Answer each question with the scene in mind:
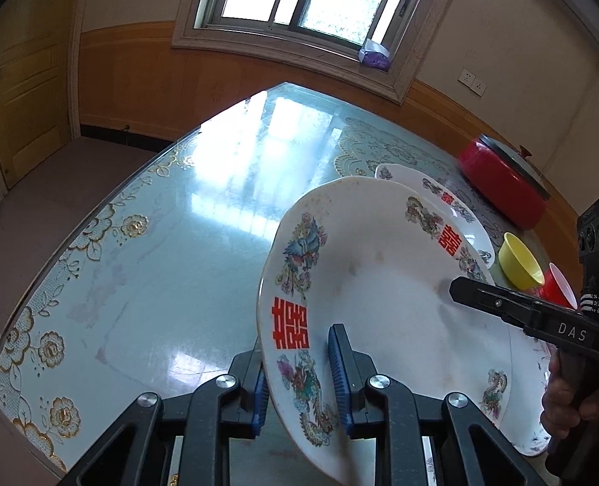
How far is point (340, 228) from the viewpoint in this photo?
0.140 metres

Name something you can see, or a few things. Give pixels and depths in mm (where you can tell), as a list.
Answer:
- red bowl (561, 291)
- yellow bowl (520, 261)
- red lidded pot (503, 187): 509 mm
- glass-topped table (176, 242)

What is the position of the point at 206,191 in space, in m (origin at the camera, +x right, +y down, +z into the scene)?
(-0.091, -0.051, 0.240)

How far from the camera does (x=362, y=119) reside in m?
0.625

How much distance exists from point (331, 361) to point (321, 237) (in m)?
0.060

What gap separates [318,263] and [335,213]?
0.103ft

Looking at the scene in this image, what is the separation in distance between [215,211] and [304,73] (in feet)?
4.322

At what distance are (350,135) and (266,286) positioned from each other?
47.6 centimetres

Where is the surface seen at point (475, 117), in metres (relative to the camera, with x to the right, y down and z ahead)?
(0.992, -0.740, 1.111)

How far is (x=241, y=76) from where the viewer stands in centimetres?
124.3

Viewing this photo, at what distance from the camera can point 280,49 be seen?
3.712ft

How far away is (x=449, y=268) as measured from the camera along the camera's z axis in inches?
6.66

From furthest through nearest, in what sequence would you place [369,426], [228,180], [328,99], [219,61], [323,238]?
[219,61]
[328,99]
[228,180]
[323,238]
[369,426]

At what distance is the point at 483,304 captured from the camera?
13.1cm

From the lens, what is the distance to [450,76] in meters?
1.017

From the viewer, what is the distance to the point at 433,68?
3.339 feet

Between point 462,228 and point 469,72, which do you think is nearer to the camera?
point 462,228

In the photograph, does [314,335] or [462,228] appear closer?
[314,335]
